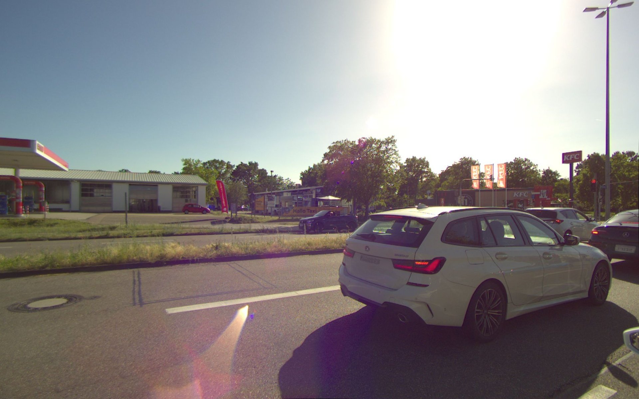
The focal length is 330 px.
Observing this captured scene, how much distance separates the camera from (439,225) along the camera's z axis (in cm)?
362

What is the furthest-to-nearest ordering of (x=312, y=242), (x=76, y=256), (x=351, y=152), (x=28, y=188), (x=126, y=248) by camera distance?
1. (x=28, y=188)
2. (x=351, y=152)
3. (x=312, y=242)
4. (x=126, y=248)
5. (x=76, y=256)

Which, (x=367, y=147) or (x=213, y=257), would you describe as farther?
(x=367, y=147)

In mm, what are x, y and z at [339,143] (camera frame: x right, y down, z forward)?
(1720, -5444, 31995)

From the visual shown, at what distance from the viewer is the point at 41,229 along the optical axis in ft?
63.7

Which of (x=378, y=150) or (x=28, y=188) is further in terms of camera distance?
(x=28, y=188)

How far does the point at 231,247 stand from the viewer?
8.76m

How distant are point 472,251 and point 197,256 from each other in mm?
6604

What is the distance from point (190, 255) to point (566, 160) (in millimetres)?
96210

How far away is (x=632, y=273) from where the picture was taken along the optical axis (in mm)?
7203

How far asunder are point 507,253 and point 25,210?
3746 centimetres

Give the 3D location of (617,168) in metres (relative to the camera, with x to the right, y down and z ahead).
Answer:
(59.94, -6.52, 66.40)

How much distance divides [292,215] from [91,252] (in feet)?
89.4

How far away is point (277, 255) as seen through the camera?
8917 millimetres

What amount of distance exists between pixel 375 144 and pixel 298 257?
27612mm

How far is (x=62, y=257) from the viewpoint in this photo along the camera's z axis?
702cm

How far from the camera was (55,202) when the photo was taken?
45108 mm

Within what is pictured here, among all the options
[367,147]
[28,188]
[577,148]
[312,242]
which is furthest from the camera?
[577,148]

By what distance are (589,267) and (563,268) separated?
97cm

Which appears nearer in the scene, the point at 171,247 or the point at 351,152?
the point at 171,247

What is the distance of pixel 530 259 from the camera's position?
4.06 meters

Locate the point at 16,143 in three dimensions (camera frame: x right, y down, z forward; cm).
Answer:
(-2385, -436, 2554)

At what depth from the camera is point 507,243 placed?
3.90m
